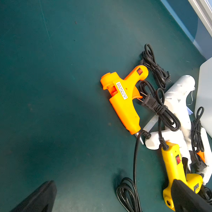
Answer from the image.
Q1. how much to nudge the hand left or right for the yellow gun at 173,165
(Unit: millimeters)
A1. In the left-right direction, the yellow gun at 173,165 is displaced from the claw by 97 millimeters to the right.

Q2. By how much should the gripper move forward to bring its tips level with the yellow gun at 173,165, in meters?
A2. Moving straight along its axis, the tool tip reaches the level of the yellow gun at 173,165 after 0.076 meters.

